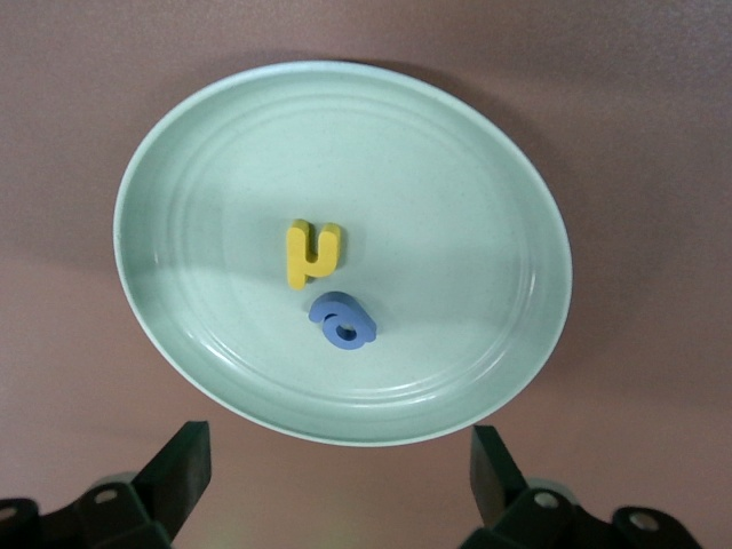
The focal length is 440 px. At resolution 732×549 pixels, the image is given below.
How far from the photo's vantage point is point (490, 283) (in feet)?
0.673

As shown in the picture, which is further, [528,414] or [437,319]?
[528,414]

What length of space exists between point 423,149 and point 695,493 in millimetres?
296

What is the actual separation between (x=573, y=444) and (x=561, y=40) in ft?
0.755

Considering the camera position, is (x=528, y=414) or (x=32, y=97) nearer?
(x=32, y=97)

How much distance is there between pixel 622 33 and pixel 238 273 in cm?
18.7

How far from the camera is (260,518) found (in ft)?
1.218

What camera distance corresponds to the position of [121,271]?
199 mm

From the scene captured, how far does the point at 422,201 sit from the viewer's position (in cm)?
18.9

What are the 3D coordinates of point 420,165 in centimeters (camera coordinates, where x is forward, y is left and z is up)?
(18.0, -2.1, 4.6)

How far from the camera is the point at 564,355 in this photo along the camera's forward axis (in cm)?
23.6

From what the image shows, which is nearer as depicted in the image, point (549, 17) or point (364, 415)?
point (549, 17)

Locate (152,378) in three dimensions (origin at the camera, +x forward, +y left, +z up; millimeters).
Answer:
(284, 140, -63)

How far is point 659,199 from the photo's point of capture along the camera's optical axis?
184 mm

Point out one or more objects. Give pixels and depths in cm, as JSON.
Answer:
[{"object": "yellow hooked letter", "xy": [310, 254], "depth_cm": 20.5}, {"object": "green plate", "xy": [459, 170], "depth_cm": 17.8}]

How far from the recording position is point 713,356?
22.6cm

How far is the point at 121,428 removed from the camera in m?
0.318

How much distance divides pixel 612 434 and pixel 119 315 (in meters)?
0.301
